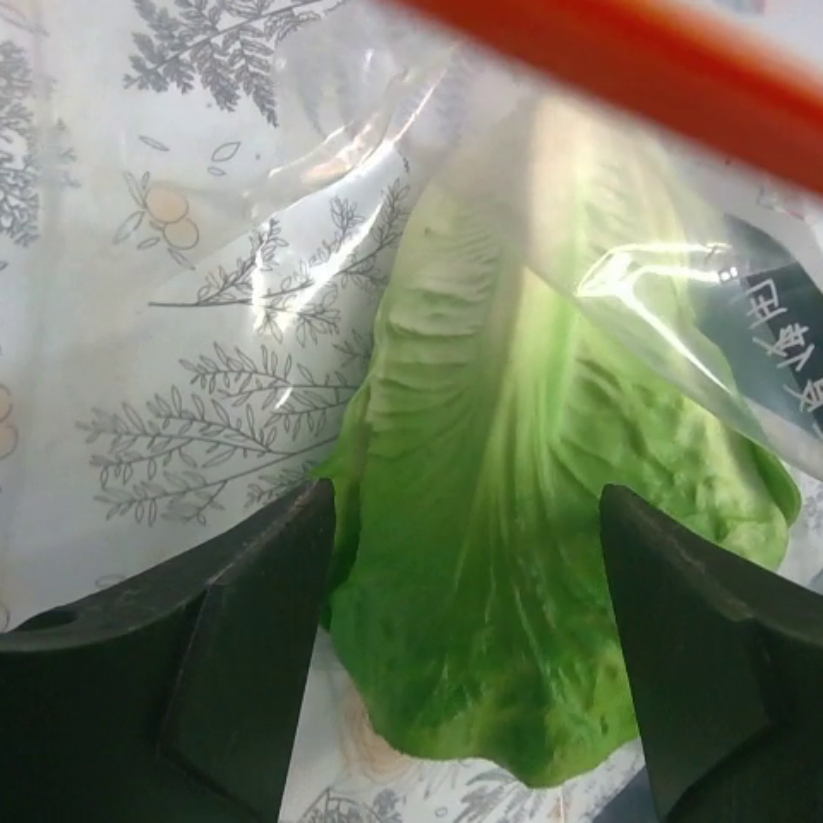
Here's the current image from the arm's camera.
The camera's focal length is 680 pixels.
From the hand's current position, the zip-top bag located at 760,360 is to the right.
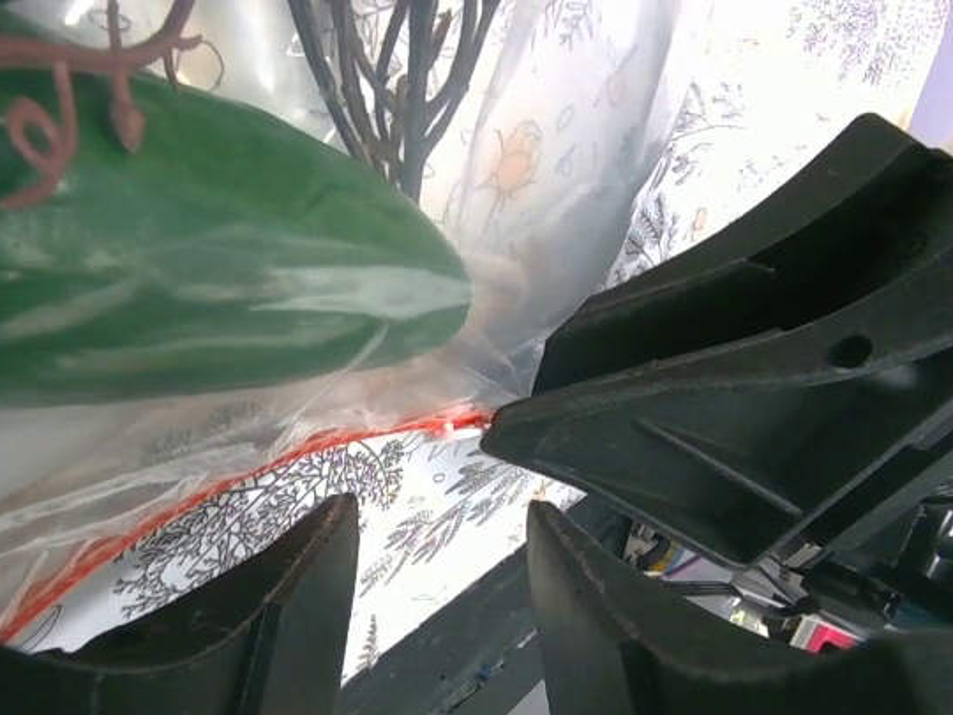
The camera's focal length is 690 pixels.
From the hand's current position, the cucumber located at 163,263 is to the left.
